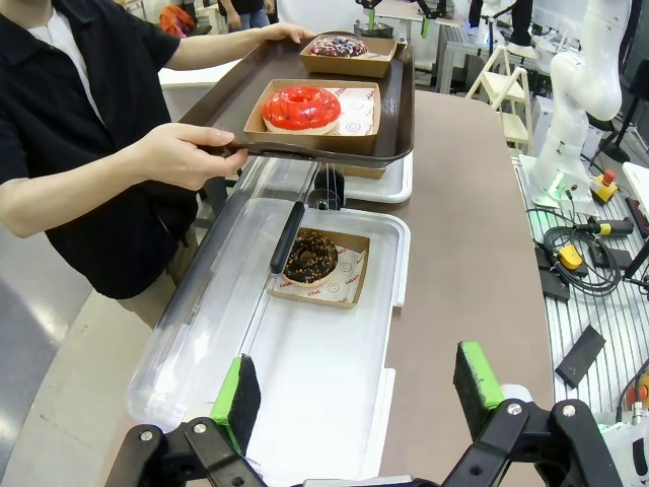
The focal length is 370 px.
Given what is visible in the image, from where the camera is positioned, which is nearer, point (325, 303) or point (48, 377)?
point (325, 303)

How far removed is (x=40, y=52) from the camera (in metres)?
0.35

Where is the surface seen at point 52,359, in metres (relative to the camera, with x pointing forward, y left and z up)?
(1.349, 1.284, -0.528)

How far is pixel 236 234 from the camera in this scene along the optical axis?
2.008 feet

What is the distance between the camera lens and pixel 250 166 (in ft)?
2.39

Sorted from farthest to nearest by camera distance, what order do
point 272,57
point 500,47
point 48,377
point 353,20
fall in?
point 353,20
point 500,47
point 48,377
point 272,57

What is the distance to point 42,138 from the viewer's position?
0.40m

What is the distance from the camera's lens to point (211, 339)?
1.634 ft

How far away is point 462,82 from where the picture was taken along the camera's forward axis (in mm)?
2672

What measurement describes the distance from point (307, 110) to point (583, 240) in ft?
2.69

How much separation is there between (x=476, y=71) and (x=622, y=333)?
8.284 ft

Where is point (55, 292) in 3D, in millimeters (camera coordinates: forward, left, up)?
(1595, 1438, -240)

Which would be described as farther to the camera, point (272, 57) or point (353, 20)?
point (353, 20)

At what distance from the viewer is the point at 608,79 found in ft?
1.94

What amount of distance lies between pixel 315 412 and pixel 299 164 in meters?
0.49

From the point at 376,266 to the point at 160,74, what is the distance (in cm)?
123.2

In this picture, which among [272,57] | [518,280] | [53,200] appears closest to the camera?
[53,200]

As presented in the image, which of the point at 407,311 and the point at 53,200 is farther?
the point at 407,311

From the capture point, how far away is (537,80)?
2.27 metres

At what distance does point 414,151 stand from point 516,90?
1284 mm

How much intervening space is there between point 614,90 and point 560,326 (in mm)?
556

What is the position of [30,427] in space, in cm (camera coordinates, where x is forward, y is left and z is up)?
(111.6, 130.6, -80.2)

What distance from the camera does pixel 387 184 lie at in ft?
2.32
